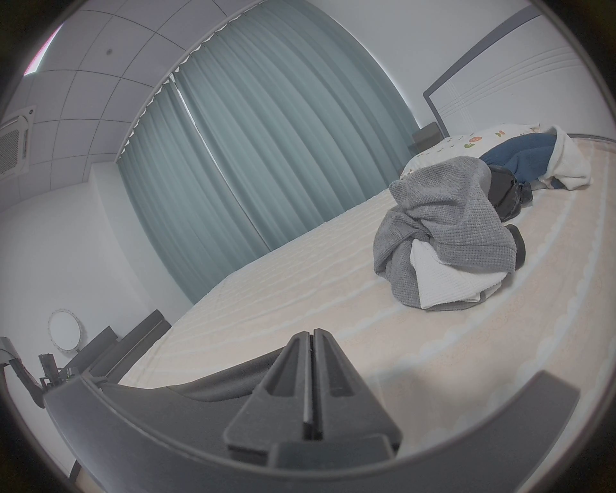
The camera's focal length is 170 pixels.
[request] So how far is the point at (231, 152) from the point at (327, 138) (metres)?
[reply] 0.87 m
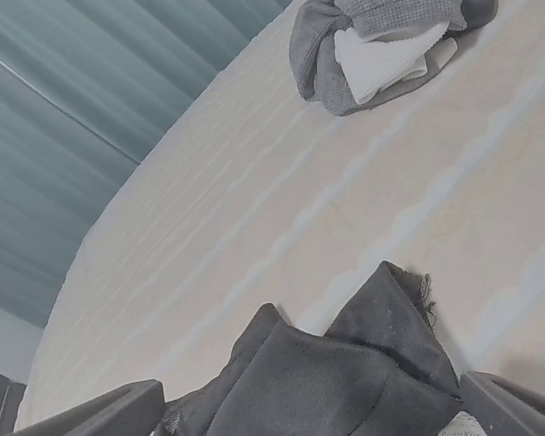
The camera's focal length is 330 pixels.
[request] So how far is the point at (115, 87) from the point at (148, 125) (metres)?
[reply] 0.23 m
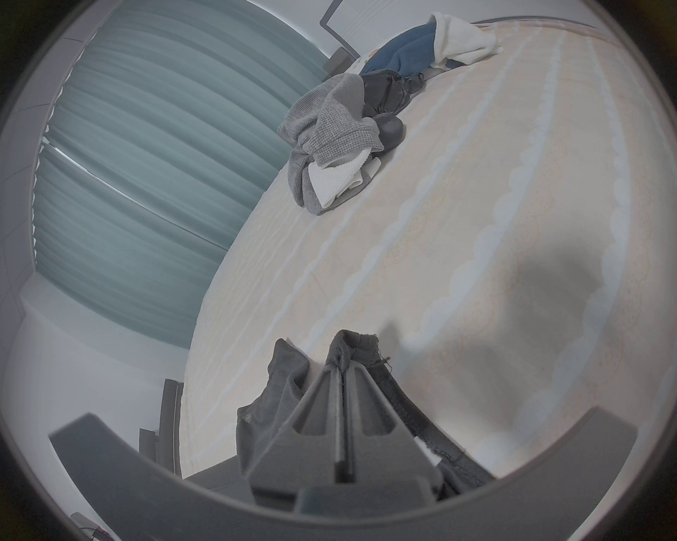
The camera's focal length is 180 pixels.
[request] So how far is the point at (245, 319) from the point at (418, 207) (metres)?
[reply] 0.36 m
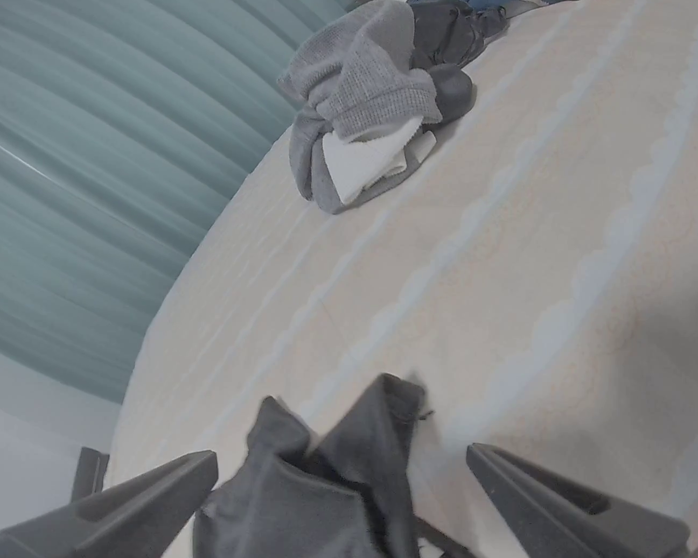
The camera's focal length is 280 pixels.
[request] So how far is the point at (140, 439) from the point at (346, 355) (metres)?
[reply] 0.66 m
